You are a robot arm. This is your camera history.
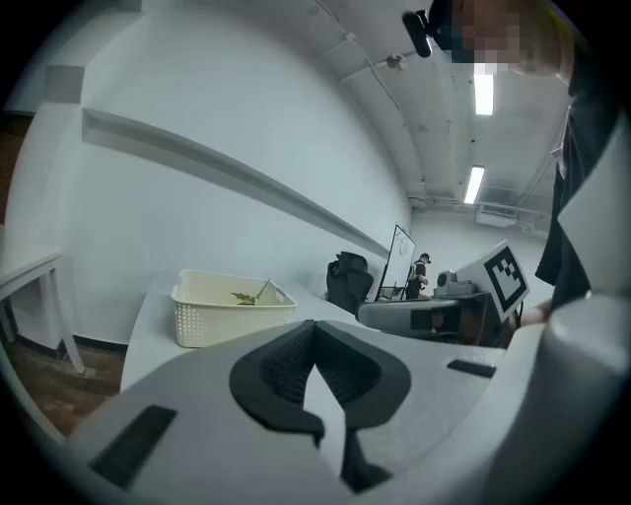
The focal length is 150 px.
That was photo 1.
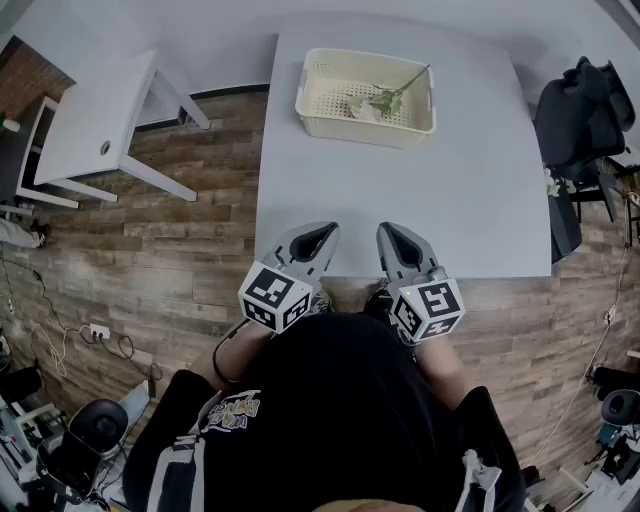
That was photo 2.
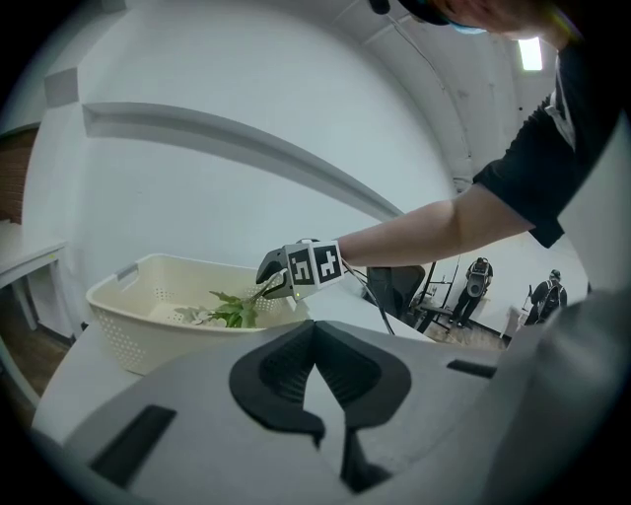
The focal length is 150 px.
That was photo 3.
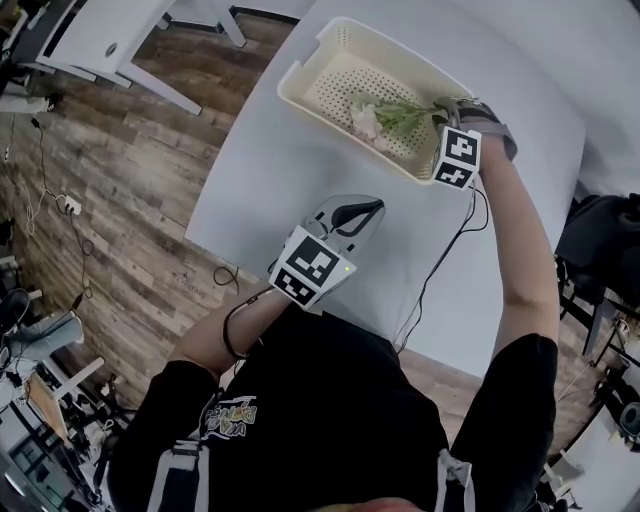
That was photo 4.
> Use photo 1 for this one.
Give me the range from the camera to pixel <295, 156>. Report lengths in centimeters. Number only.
106
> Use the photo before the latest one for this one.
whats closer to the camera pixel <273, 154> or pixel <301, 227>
pixel <273, 154>
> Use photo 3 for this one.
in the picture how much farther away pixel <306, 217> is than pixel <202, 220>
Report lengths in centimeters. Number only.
34
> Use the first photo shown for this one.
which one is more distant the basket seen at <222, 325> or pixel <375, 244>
pixel <375, 244>
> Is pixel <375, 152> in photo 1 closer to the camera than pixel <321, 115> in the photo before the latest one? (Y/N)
N
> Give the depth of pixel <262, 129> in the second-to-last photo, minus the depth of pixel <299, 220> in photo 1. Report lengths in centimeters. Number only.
-77
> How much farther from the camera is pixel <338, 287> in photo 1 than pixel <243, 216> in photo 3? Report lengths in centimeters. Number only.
36
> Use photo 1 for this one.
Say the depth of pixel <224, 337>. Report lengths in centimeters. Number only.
34
